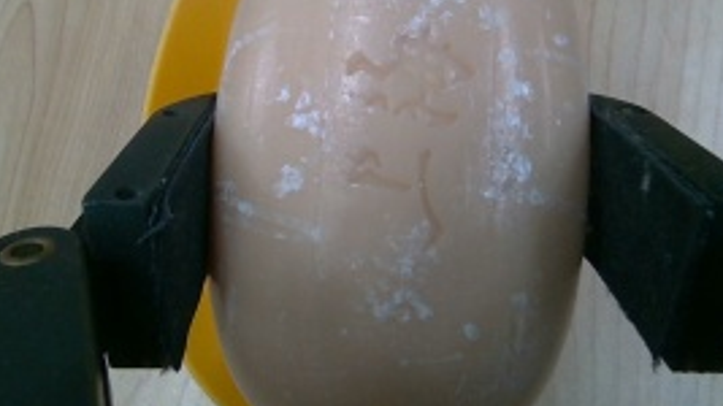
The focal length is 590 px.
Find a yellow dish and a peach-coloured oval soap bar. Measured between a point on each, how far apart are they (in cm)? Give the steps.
Yellow dish: pixel (193, 39), depth ≈ 13.6 cm
Peach-coloured oval soap bar: pixel (402, 144), depth ≈ 7.5 cm
Offset across the image ≈ 4.7 cm
Depth offset = 13.6 - 7.5 = 6.1 cm
Distance = √(offset across the image² + depth offset²) = √(4.7² + 6.1²) = 7.7 cm
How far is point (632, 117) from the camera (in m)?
0.087
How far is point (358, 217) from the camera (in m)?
0.074
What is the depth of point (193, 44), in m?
0.136
